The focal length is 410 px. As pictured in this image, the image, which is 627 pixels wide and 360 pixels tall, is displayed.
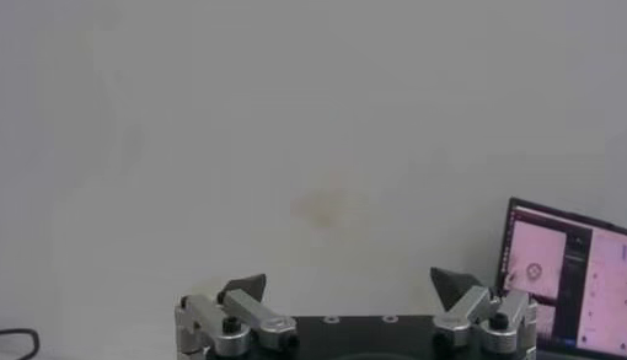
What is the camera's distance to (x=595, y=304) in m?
0.704

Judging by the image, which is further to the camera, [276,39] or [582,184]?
[582,184]

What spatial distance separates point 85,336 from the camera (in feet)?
2.130

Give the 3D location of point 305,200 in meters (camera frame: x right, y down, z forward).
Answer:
(-0.013, 0.036, 0.707)

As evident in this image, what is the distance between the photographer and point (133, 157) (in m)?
0.667

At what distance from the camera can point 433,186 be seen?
2.455ft

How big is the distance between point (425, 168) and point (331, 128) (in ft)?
0.634

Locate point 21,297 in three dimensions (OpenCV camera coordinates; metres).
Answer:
(-0.449, 0.182, 0.637)

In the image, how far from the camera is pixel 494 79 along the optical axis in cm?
77.1

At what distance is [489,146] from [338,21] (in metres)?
0.371

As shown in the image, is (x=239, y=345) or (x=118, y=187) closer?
(x=239, y=345)

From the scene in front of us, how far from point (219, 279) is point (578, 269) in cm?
63.5

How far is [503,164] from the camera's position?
775 millimetres

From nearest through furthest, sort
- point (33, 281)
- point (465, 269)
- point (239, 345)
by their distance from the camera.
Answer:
point (239, 345), point (33, 281), point (465, 269)

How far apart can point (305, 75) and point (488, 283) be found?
0.528m

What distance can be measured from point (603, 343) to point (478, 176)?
0.374 metres

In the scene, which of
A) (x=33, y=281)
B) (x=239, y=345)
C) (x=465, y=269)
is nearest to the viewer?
(x=239, y=345)

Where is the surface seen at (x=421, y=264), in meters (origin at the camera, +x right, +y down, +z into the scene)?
(0.201, 0.158, 0.744)

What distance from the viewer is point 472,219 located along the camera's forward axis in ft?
2.508

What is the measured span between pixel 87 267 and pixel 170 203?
0.523 ft

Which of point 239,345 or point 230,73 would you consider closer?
point 239,345

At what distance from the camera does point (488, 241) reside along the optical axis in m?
0.772

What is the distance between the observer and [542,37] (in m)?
0.789
